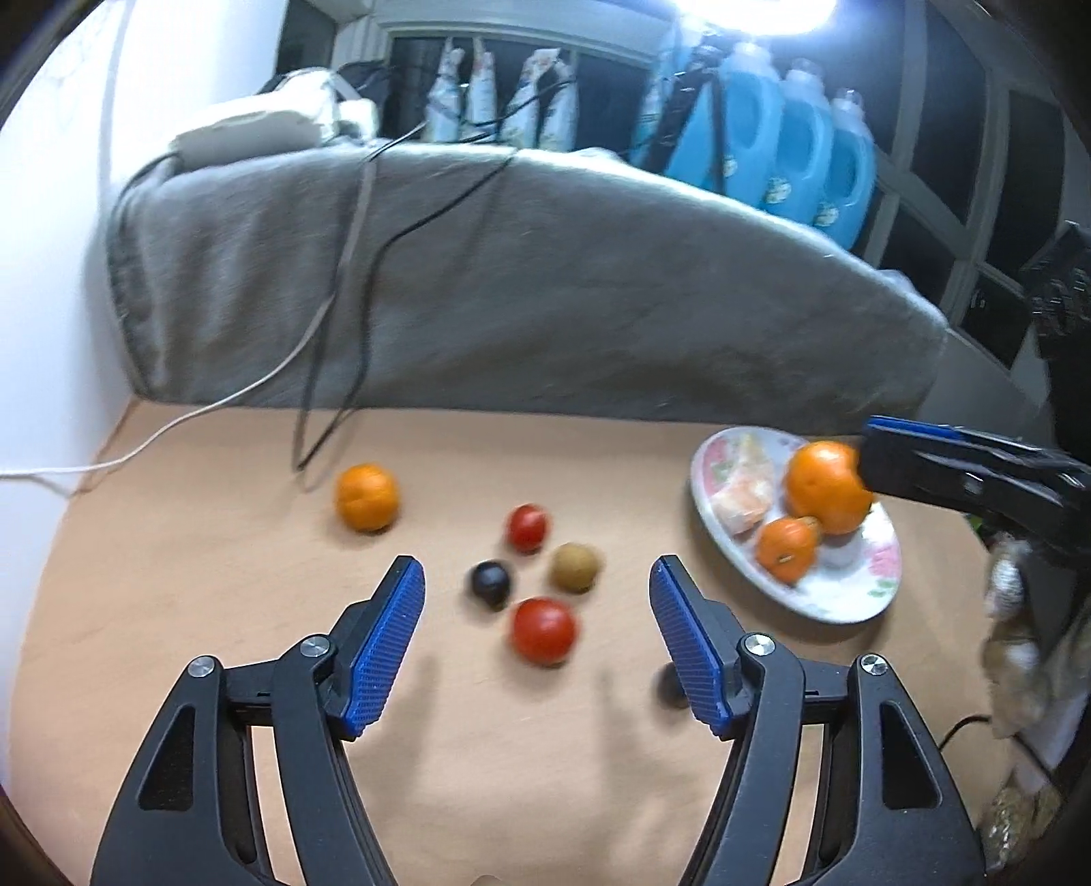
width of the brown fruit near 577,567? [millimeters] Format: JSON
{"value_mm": 26}
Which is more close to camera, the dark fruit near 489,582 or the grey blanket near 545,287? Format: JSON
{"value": "dark fruit"}
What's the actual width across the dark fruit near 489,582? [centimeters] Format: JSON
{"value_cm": 2.3}
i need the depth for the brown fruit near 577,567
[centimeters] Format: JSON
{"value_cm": 20.2}
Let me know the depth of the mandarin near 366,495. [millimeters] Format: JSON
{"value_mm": 207}
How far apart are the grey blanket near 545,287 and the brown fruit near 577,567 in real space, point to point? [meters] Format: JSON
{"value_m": 0.172}
